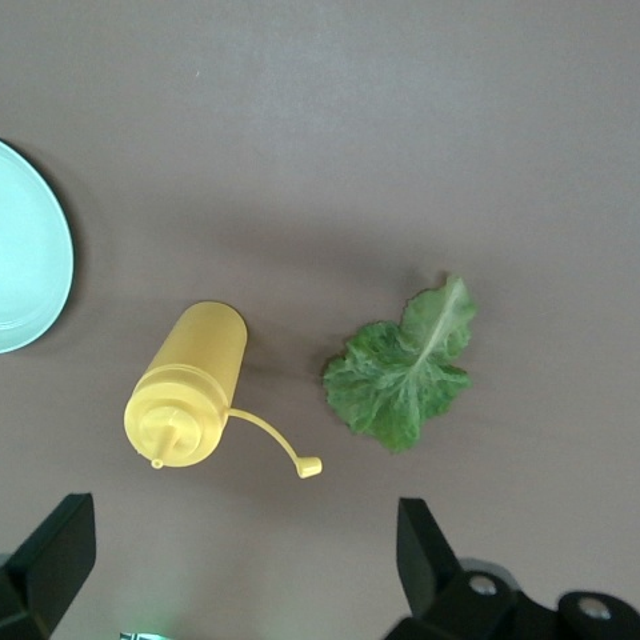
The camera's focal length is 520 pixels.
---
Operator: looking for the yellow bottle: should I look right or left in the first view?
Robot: Left
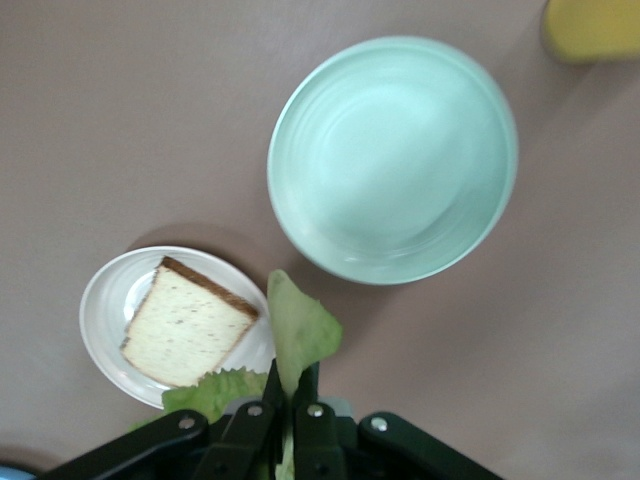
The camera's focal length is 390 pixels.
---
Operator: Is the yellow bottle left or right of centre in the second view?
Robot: Right
